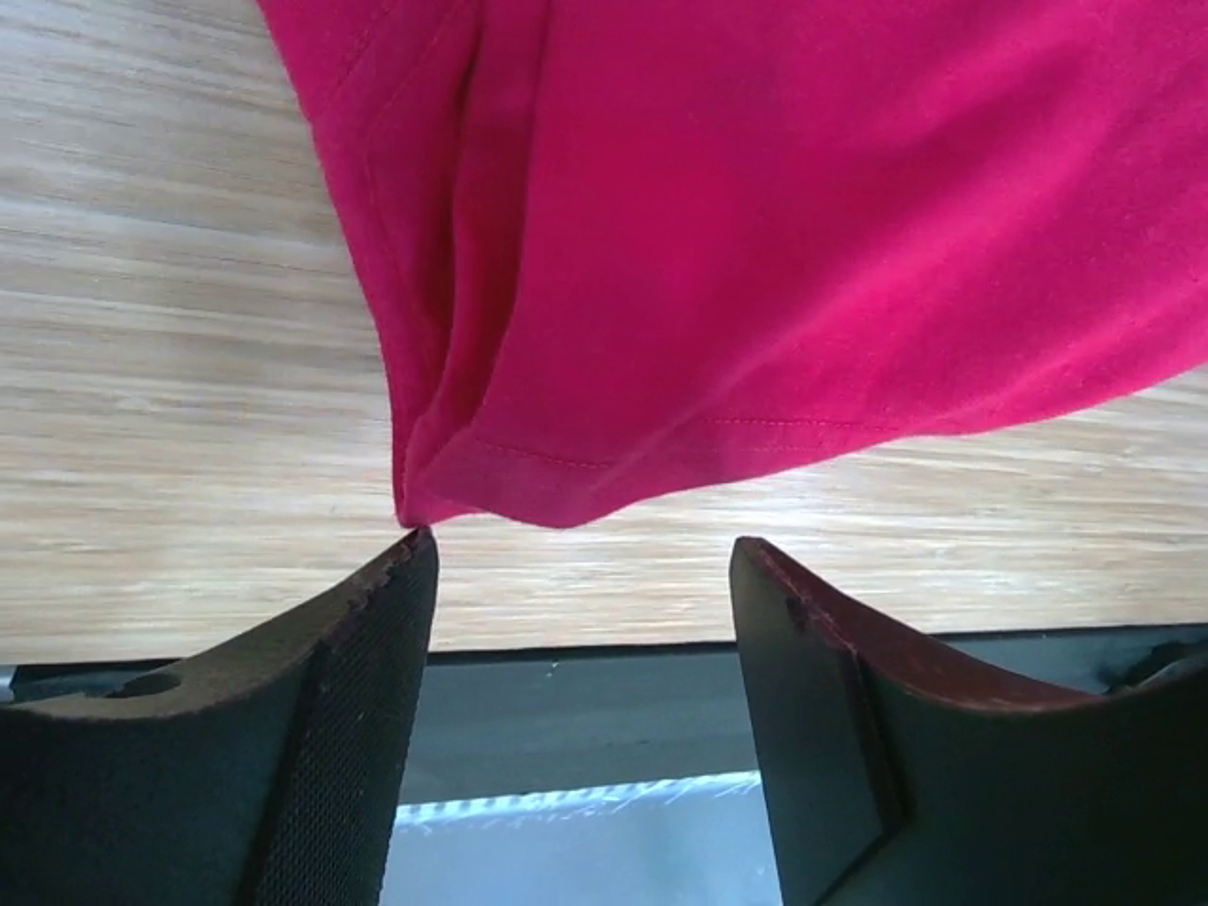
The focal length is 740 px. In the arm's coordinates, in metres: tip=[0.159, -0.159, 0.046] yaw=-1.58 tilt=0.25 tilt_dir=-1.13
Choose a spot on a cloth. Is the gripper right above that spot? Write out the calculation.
Cloth: at (676, 244)
Spot straight below the gripper: (553, 424)
Error right in the image ~ 0.018 m
Error up in the image ~ 0.056 m
Image right, in the arm's axes = (cos(yaw), sin(yaw)) = (cos(-1.58), sin(-1.58)) = (-0.009, -1.000)
Image up, in the arm's axes = (-sin(yaw), cos(yaw)) = (1.000, -0.009)
Move = error right * image right + error up * image up = 0.018 * (-0.009, -1.000) + 0.056 * (1.000, -0.009) = (0.056, -0.019) m
Goal = tip + move = (0.159, -0.159) + (0.056, -0.019) = (0.215, -0.178) m
Length of the move = sqrt(0.056**2 + (-0.019)**2) = 0.059 m
Lined up (within 0.02 m)? 0.059 >= 0.02, so no
